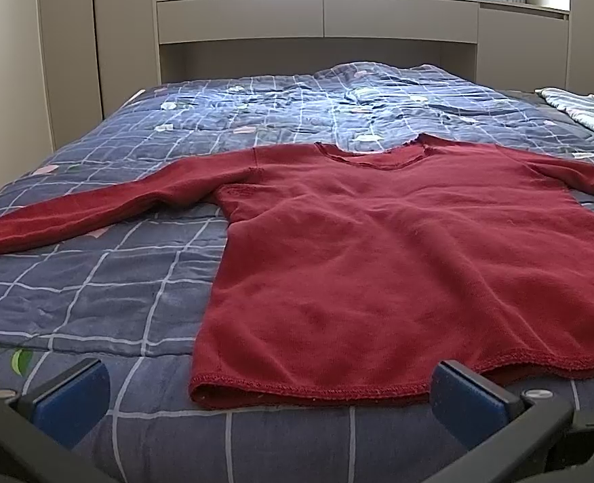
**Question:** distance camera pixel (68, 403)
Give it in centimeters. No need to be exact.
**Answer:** 11 centimeters

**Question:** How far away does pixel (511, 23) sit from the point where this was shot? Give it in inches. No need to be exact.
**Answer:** 77 inches

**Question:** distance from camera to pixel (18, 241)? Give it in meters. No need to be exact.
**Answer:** 0.45 meters

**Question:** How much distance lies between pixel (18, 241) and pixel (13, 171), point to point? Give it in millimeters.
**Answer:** 1619 millimeters

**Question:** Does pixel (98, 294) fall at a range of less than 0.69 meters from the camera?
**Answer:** yes

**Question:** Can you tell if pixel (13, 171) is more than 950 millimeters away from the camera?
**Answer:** yes

